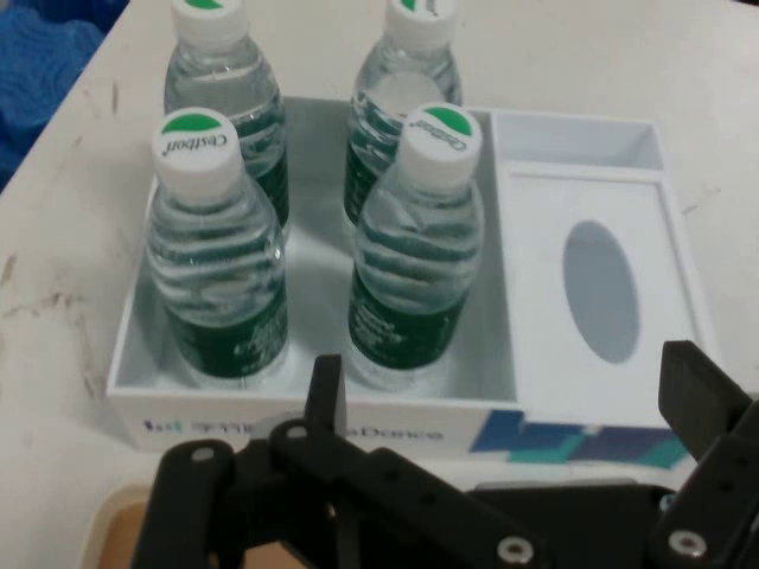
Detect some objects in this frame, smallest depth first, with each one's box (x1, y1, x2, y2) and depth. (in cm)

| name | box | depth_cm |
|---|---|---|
| clear plastic water bottle | [147, 108, 288, 386] | 29.6 |
| clear plastic water bottle | [349, 103, 484, 390] | 30.8 |
| clear plastic water bottle | [165, 0, 289, 235] | 33.1 |
| clear plastic water bottle | [344, 0, 461, 235] | 34.2 |
| brown tray | [79, 486, 304, 569] | 36.7 |
| white storage box | [107, 98, 719, 467] | 39.4 |

